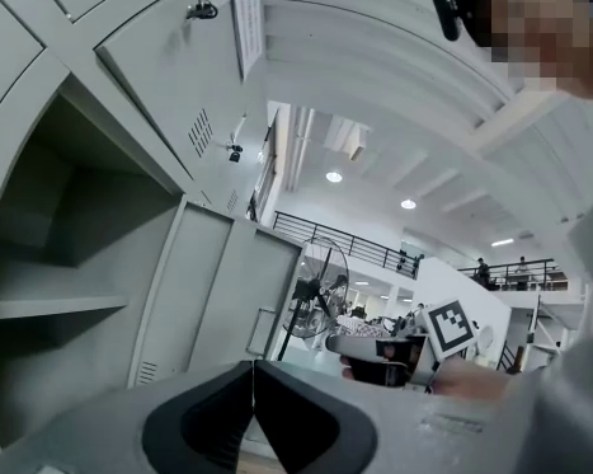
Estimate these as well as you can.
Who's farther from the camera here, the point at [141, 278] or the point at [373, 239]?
point at [373, 239]
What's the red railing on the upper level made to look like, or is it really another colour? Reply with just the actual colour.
Black
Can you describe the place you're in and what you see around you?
I'm beside grey metal lockers, one of them open with a shelf inside, in a large white hall with ceiling lights. Beyond them is a standing fan, and a raised level with dark railings has a few people on it. On the right, a hand holds a device with a black-and-white square marker, and my black gripper jaws are at the bottom.
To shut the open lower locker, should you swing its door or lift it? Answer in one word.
Swing
